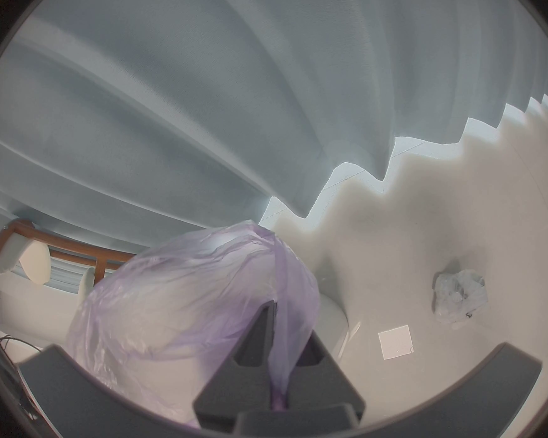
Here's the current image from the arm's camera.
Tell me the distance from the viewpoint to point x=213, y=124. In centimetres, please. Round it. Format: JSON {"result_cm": 17}
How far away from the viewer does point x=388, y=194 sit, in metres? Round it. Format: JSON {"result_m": 0.34}
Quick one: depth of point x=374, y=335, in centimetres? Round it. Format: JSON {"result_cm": 27}
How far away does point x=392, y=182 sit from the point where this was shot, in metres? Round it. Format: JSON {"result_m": 0.34}
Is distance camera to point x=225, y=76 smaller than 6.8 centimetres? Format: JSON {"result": false}
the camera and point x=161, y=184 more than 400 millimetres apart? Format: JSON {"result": false}
